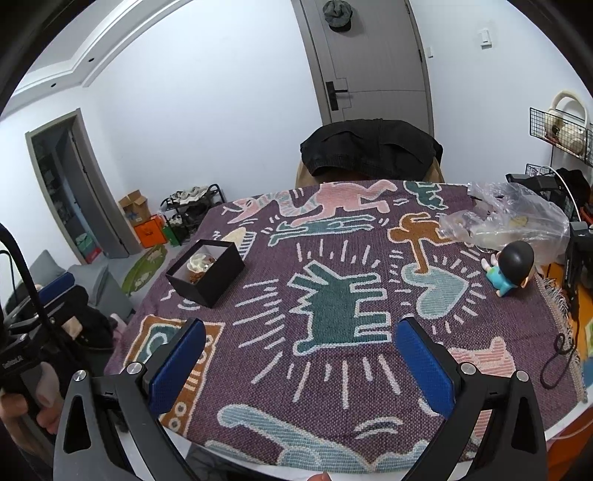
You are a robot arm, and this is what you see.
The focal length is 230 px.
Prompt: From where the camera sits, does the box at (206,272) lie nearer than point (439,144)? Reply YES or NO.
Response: YES

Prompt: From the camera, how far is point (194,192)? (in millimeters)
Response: 1833 millimeters

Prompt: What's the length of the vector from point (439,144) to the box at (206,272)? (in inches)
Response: 33.2 inches

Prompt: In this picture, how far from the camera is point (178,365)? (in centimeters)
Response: 7.8 centimeters

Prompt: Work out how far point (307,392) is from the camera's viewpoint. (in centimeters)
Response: 23.0 centimeters

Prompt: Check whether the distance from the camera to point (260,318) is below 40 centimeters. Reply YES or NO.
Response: YES

